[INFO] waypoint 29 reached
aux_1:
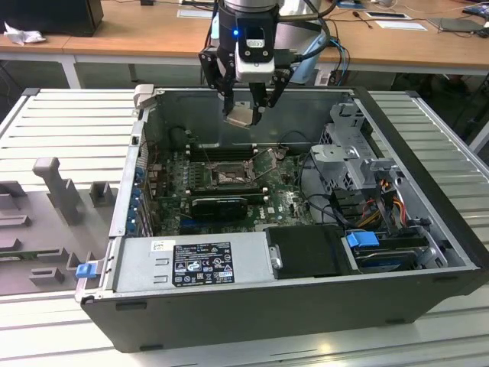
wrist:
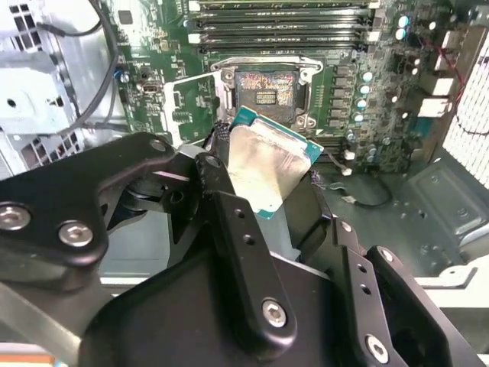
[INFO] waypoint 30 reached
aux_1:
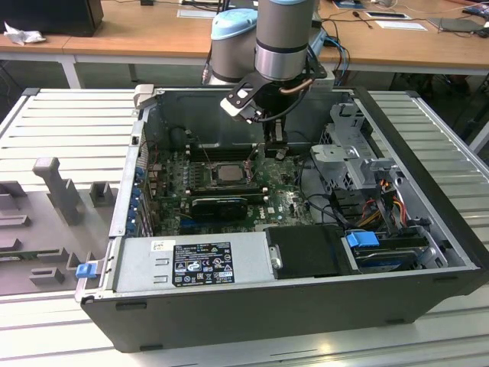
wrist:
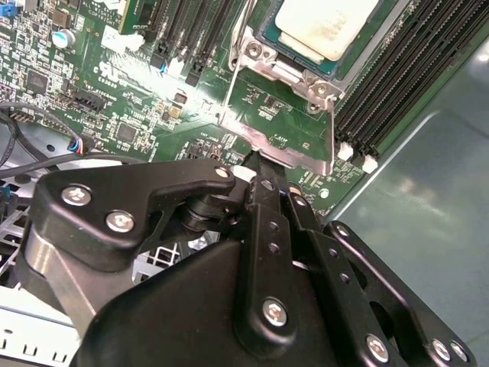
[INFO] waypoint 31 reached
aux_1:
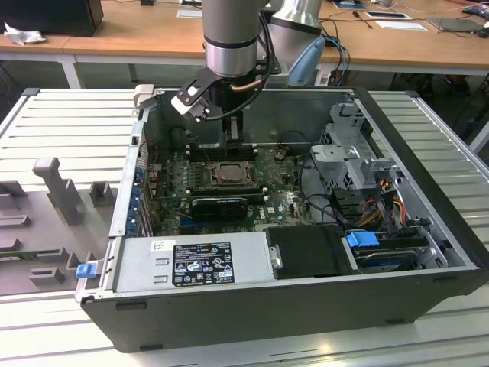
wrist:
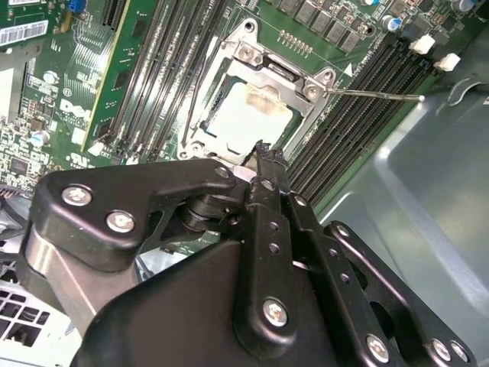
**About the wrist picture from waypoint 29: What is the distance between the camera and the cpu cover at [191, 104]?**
30.0 centimetres

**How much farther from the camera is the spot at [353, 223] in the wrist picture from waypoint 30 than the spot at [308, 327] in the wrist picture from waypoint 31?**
14.4 centimetres

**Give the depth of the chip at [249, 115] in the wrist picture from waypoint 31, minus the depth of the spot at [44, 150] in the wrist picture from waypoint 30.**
-3.0 centimetres

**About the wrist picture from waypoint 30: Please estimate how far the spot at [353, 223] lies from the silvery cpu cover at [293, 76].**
11.0 centimetres

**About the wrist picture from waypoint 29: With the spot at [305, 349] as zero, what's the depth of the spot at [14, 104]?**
15.2 centimetres

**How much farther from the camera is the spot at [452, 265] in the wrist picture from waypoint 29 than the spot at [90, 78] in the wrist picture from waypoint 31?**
3.2 centimetres

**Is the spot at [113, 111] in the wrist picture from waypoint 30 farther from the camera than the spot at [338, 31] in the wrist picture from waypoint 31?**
yes

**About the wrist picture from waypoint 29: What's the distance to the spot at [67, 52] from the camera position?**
28.6 centimetres

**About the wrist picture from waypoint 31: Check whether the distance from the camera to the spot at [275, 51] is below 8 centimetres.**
no

